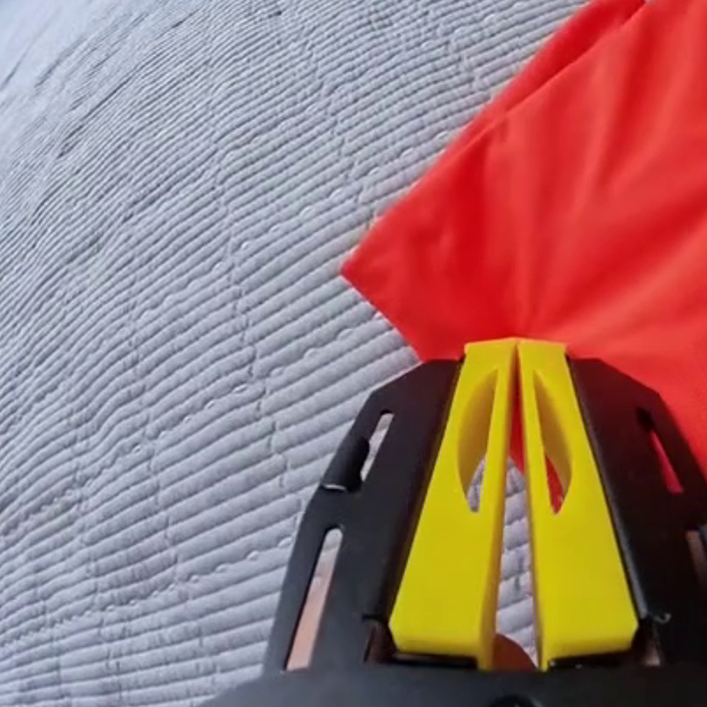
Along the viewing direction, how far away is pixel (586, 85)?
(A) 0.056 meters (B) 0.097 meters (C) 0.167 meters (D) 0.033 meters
(C) 0.167 meters
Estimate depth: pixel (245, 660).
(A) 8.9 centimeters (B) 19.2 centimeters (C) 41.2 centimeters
(B) 19.2 centimeters
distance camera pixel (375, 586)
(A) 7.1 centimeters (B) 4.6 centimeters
(A) 7.1 centimeters
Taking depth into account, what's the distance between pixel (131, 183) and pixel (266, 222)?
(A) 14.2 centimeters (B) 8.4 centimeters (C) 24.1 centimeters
(A) 14.2 centimeters
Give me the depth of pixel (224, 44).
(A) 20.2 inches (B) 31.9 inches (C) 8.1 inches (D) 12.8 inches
(D) 12.8 inches
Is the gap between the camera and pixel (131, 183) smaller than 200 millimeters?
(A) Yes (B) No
(B) No
